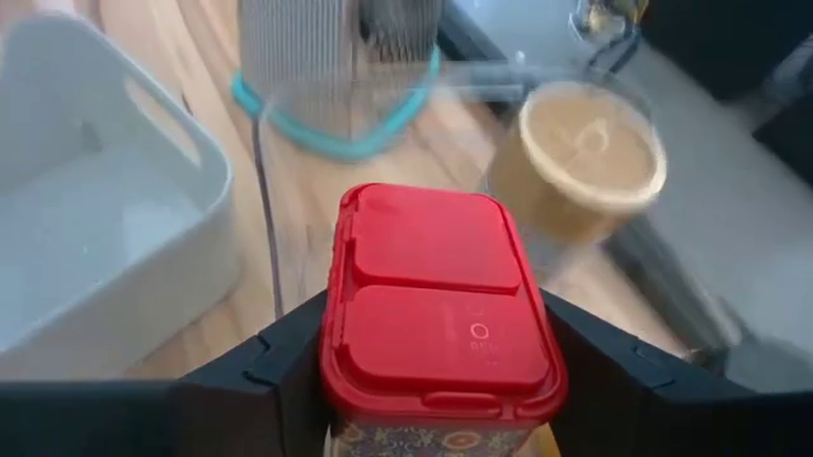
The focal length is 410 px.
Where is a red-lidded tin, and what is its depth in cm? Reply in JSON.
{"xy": [445, 376], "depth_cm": 7.2}
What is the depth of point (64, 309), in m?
0.124
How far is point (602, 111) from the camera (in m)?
0.160
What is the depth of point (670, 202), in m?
1.501
